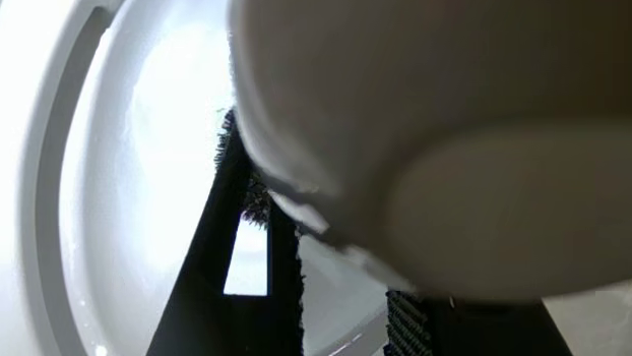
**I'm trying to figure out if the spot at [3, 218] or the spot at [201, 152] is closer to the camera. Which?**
spot at [3, 218]

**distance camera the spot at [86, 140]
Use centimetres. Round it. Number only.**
46

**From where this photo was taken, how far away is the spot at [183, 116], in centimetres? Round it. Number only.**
53

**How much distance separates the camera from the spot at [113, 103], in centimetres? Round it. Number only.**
48

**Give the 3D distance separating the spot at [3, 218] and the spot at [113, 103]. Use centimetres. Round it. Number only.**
12

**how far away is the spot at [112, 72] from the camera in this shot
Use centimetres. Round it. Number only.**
47

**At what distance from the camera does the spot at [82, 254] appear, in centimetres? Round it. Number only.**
46

